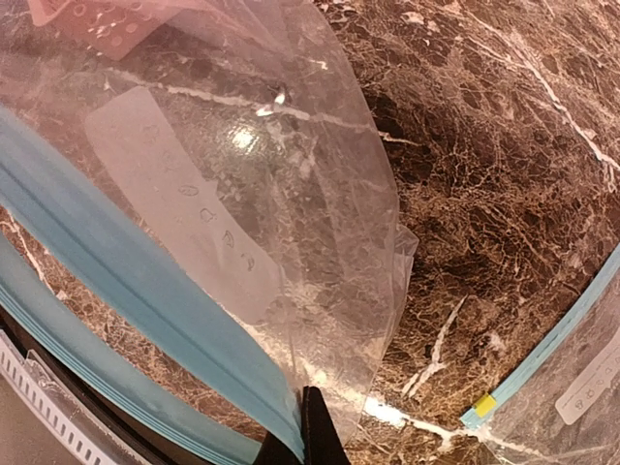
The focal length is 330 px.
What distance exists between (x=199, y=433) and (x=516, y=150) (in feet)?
0.742

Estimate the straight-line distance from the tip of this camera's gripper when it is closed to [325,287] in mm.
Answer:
100

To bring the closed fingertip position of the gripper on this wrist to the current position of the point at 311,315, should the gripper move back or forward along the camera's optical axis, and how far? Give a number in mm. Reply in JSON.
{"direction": "forward", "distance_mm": 97}

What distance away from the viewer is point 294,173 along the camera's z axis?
195 millimetres

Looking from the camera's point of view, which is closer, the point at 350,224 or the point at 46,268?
the point at 350,224

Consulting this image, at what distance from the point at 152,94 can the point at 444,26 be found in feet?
0.701

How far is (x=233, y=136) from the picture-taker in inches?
7.88

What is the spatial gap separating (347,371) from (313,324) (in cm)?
3.7

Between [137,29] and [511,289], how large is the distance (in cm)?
32.8

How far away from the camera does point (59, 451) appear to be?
0.211 meters

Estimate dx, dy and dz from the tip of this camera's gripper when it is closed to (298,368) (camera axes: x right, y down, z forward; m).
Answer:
(-0.002, 0.029, 0.094)

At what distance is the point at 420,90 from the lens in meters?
0.190

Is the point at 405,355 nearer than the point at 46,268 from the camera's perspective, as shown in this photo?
Yes

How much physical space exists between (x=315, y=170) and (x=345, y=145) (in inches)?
0.92

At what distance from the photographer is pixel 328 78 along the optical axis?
0.196 metres

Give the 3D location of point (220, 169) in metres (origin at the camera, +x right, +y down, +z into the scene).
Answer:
(-0.050, -0.040, 0.200)

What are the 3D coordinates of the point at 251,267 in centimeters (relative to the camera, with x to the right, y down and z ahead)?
(-2.9, 2.1, 19.4)

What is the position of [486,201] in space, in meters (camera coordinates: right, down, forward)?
(0.114, -0.019, 0.182)

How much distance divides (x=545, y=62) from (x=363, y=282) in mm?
214

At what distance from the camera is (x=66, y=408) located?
0.209m

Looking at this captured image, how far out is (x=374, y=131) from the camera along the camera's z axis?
0.192 meters

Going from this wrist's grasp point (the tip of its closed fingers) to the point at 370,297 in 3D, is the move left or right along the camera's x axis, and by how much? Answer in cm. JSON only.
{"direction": "right", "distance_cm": 4.0}

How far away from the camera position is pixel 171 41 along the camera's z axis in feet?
0.684

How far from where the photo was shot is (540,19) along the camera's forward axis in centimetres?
17.9
